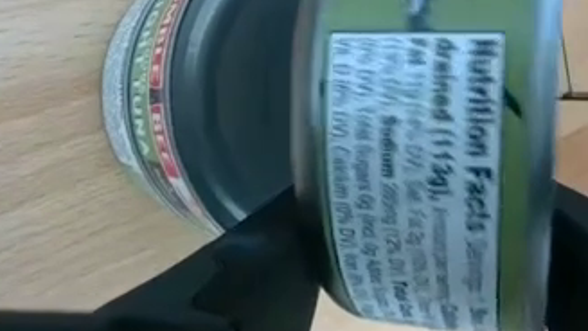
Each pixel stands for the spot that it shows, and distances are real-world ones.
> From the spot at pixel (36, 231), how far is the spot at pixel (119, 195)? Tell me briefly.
Around 0.022 m, point to point.
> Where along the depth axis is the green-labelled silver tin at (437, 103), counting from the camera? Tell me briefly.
Roughly 0.074 m.
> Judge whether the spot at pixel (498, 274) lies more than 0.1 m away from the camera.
No
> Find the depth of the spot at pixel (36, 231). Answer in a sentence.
I'd say 0.164 m.
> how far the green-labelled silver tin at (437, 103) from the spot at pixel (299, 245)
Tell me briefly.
~0.028 m
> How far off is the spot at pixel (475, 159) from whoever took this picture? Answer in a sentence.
I'd estimate 0.073 m.
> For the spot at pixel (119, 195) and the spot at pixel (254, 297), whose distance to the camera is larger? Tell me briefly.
The spot at pixel (119, 195), by depth.
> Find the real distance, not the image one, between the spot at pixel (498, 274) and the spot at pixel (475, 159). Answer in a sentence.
I'd say 0.018 m.
